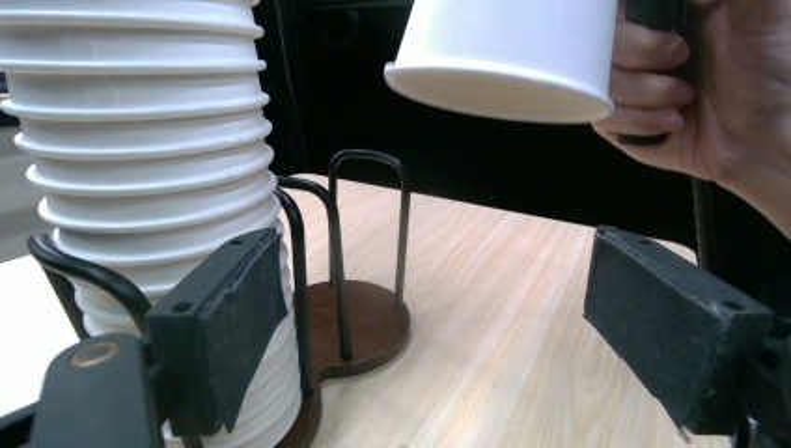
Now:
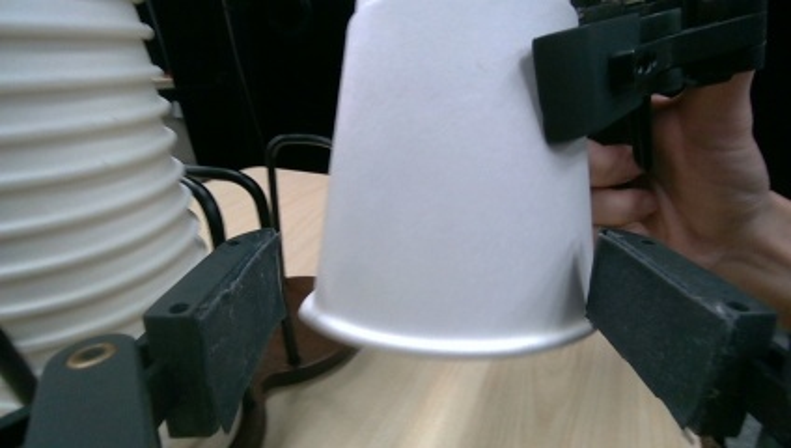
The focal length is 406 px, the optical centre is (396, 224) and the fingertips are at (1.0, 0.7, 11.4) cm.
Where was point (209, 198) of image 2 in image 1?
[293, 207]
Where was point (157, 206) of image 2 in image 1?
[256, 213]
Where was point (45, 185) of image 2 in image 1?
[186, 191]
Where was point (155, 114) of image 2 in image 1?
[263, 135]
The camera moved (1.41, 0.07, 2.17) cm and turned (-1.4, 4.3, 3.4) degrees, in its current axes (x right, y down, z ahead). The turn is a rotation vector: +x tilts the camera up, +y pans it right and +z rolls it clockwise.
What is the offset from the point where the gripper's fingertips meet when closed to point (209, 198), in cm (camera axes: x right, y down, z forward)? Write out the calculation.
Match in image 1: (293, 207)
Lens distortion: small
Without the rotation = (293, 207) rotated by (1.4, -4.3, -3.4) degrees = (259, 204)
Disparity in x = 259 - 209 = 50 px
Pixels from centre = 259 - 396 = -137 px
Depth = (focal length * move right - pixels from centre * move ahead) / disparity = (406 * 1.41 - (-137) * 2.17) / 50 = (572.46 - (-297.29)) / 50 = 869.75 / 50 = 17.4 cm
Right of the camera = (x - centre x) * depth / focal length = (209 - 396) * 17.4 / 406 = -8.0 cm
Down from the camera = (y - centre y) * depth / focal length = (198 - 224) * 17.4 / 406 = -1.1 cm
From the fingertips = (right, down, depth) - fingertips = (-8.0, -1.1, 17.4) - (1.0, 0.7, 11.4) = (-9.0, -1.8, 6.0) cm
Between the fingers? no
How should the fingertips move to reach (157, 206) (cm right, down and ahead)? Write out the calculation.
Match in image 1: (256, 213)
Lens distortion: small
Without the rotation = (256, 213) rotated by (1.4, -4.3, -3.4) degrees = (220, 212)
Disparity in x = 220 - 157 = 63 px
Pixels from centre = 220 - 396 = -176 px
Depth = (focal length * move right - pixels from centre * move ahead) / disparity = (406 * 1.41 - (-176) * 2.17) / 63 = (572.46 - (-381.92)) / 63 = 954.38 / 63 = 15.1 cm
Right of the camera = (x - centre x) * depth / focal length = (157 - 396) * 15.1 / 406 = -8.9 cm
Down from the camera = (y - centre y) * depth / focal length = (206 - 224) * 15.1 / 406 = -0.7 cm
From the fingertips = (right, down, depth) - fingertips = (-8.9, -0.7, 15.1) - (1.0, 0.7, 11.4) = (-9.9, -1.4, 3.7) cm
Between the fingers? no
